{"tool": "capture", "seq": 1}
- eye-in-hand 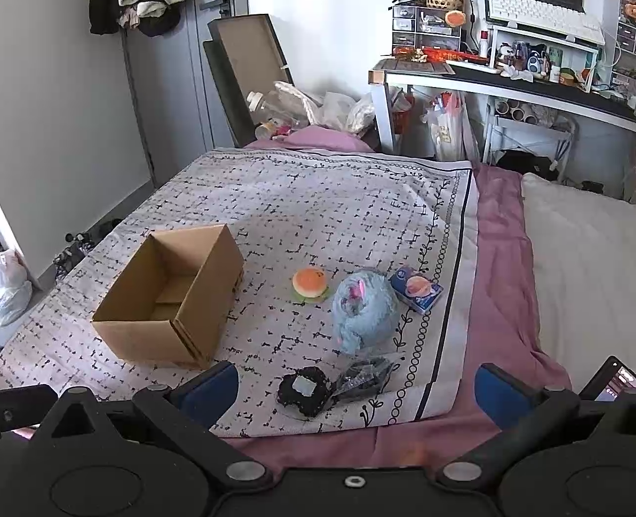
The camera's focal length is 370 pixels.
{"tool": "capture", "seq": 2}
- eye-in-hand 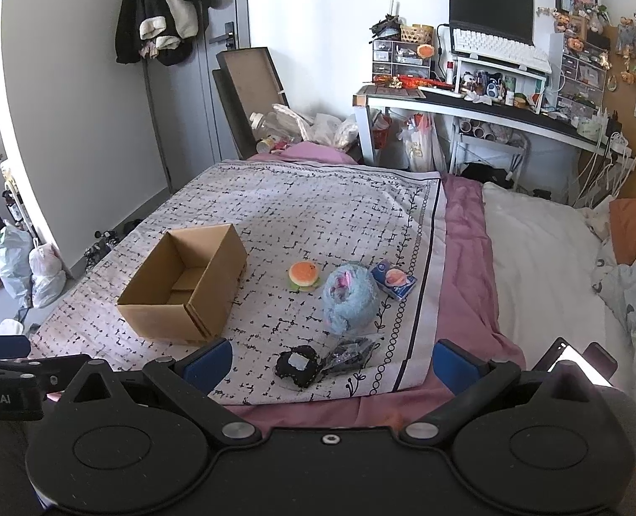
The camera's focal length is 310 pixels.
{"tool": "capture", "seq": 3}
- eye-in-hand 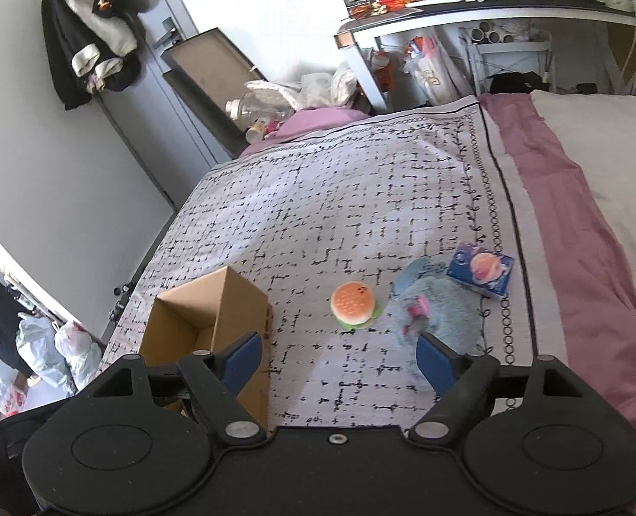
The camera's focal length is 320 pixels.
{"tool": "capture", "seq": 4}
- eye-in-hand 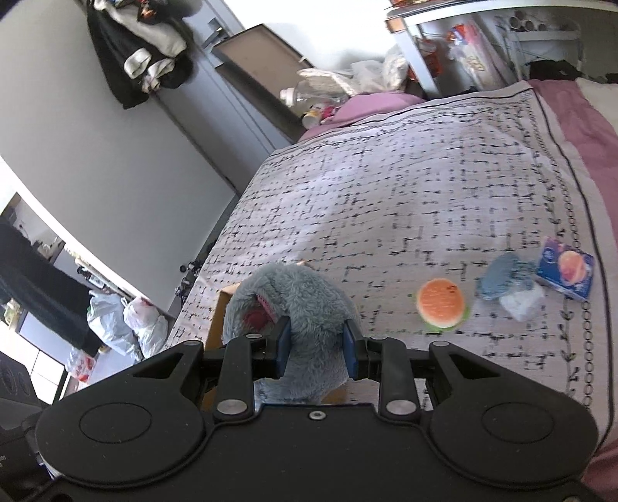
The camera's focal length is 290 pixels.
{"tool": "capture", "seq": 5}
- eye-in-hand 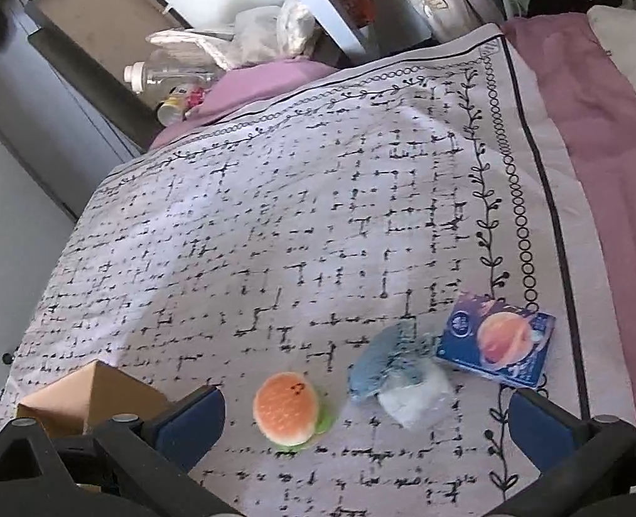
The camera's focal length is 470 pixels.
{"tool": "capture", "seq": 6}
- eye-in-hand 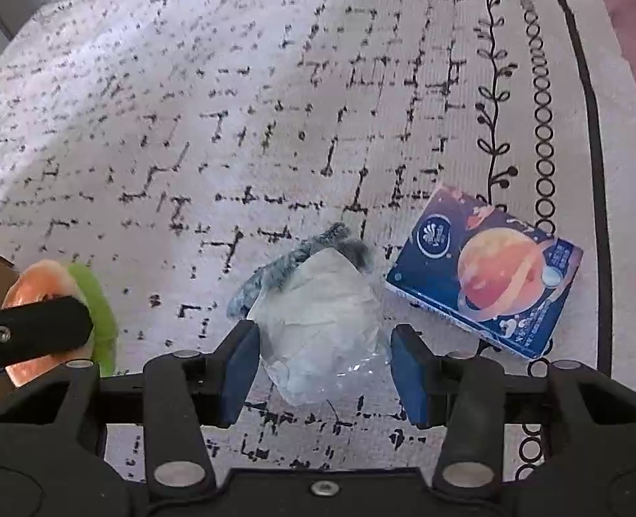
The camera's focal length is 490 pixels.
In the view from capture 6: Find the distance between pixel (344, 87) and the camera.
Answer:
I'd estimate 288mm.
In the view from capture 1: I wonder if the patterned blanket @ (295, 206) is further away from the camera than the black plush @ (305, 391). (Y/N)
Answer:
Y
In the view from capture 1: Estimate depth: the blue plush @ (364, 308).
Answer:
Estimated at 438mm.
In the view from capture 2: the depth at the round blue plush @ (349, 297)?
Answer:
435mm or so.
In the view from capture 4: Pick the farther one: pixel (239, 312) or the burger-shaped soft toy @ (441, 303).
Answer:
That would be the burger-shaped soft toy @ (441, 303).
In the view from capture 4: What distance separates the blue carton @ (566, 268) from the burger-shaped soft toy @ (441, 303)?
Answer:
They're about 147mm apart.
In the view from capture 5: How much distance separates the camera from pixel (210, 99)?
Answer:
I'd estimate 833mm.
